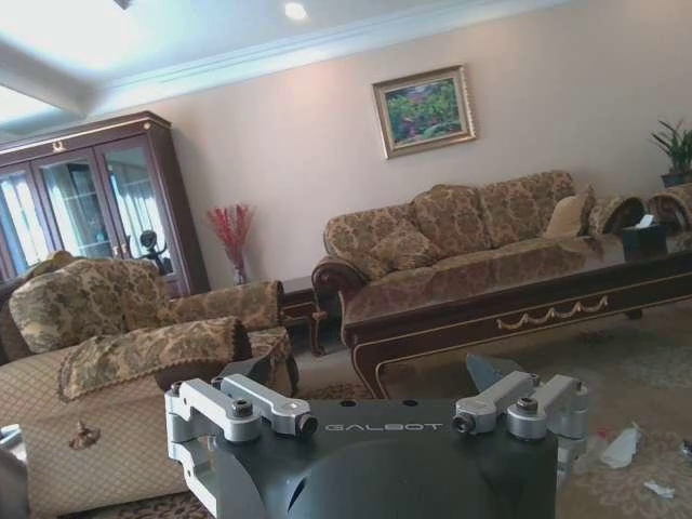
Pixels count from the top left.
Which one is closer to the lens, the point at 160,465 or the point at 498,91, in this image? Tell me briefly.
The point at 160,465 is nearer.
Which one is closer to the lens, the point at 51,167 or the point at 102,465, in this image? Tell me briefly.
The point at 102,465 is nearer.
Which one is closer to the lens, the point at 657,336 or the point at 1,347, in this image? Tell me briefly.
The point at 1,347 is nearer.
